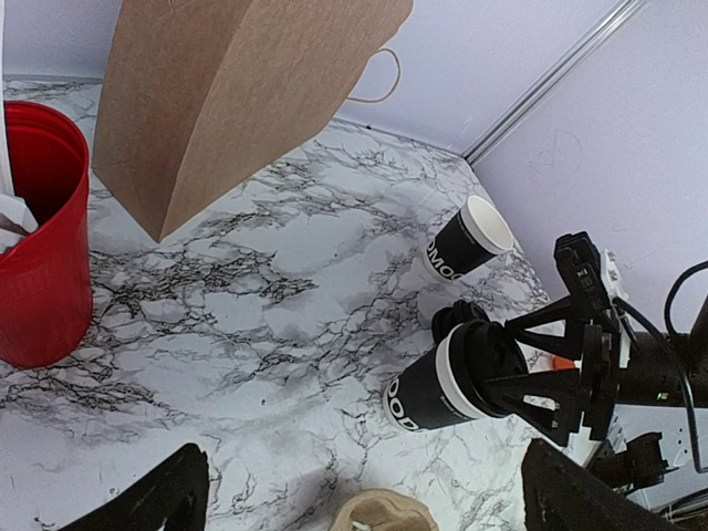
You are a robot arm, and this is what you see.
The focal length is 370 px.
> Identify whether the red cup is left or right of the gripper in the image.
left
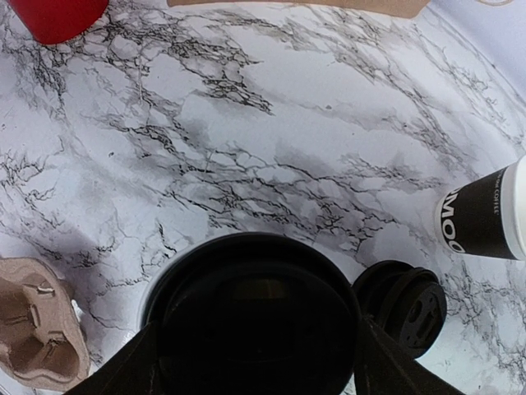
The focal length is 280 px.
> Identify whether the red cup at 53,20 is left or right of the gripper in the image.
left
